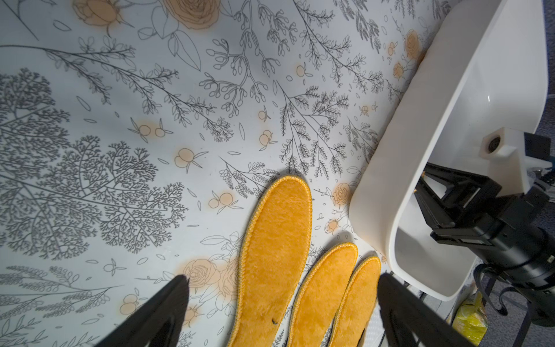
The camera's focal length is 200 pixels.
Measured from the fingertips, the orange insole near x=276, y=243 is 106 mm away.
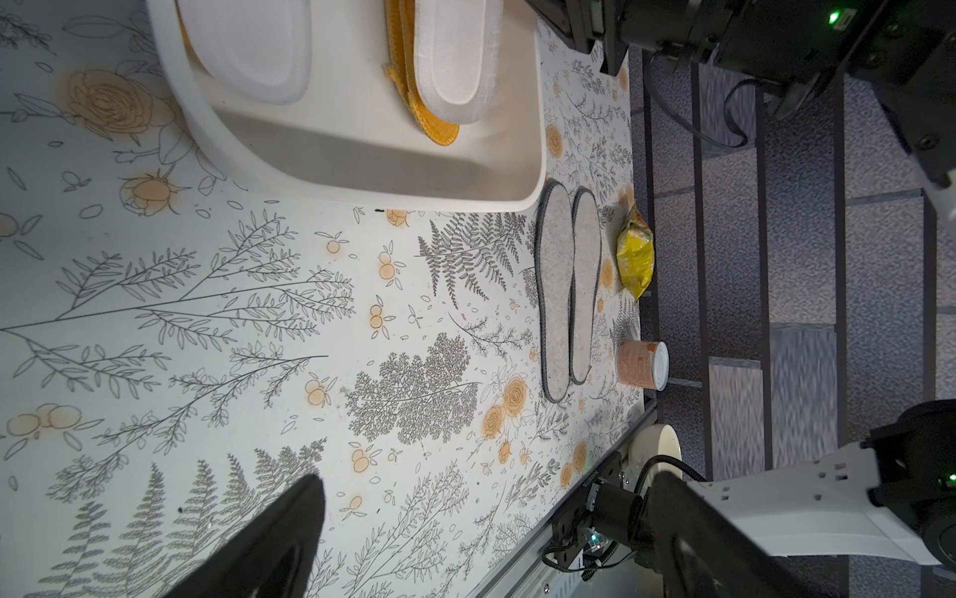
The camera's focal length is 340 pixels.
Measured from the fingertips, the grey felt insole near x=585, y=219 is 445 mm away.
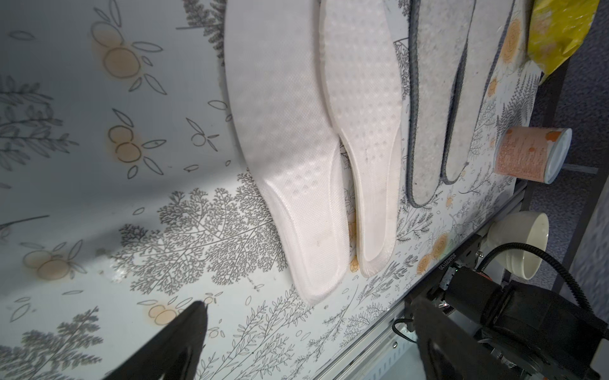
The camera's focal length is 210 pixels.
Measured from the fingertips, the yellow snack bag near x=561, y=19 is 402 mm away.
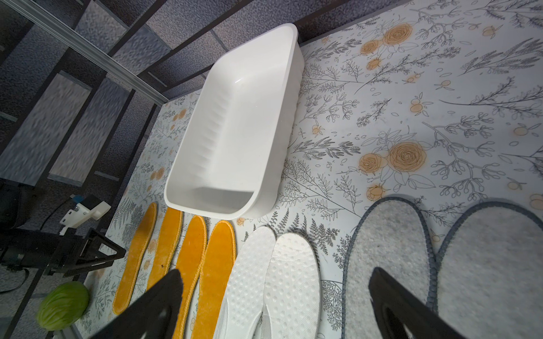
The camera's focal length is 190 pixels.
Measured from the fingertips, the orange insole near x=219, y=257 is 265 mm away.
